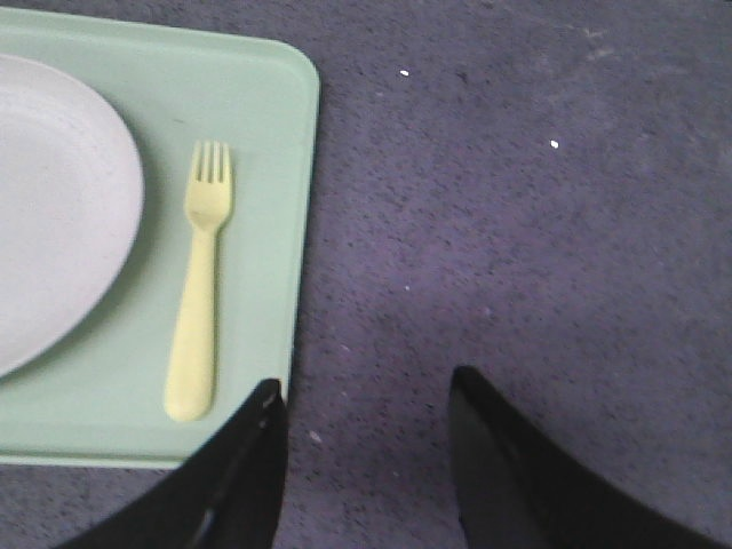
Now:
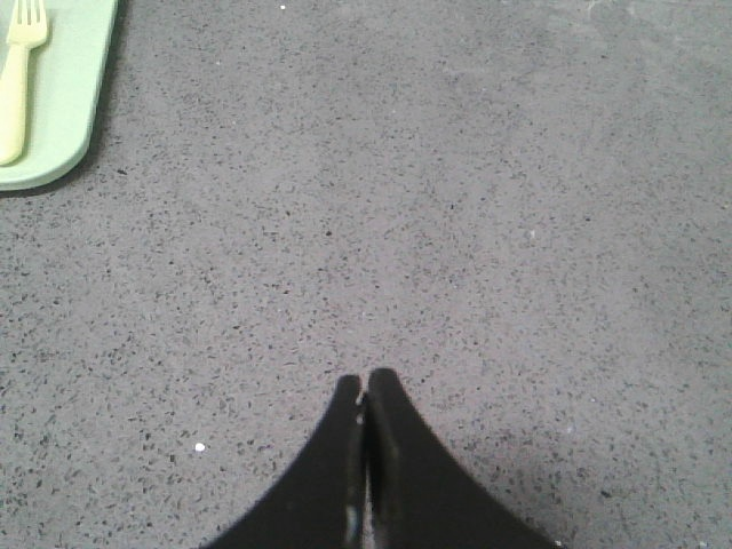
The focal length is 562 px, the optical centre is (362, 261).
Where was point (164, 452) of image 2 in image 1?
out of view
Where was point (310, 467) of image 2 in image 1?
on the gripper
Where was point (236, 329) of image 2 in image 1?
out of view
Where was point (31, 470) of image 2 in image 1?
out of view
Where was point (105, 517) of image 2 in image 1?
out of view
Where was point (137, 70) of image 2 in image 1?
[331, 271]
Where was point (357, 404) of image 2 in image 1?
on the gripper
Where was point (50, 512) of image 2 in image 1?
out of view
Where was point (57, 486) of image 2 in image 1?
out of view
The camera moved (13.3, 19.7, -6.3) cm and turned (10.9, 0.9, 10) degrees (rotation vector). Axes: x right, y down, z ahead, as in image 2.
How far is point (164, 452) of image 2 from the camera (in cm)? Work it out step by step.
Same point in image 1: out of view, so can't triangulate
Estimated depth: about 23.3 cm
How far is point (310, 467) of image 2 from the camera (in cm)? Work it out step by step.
Same point in image 1: it moves with the camera, so can't triangulate
Estimated depth: about 8.0 cm
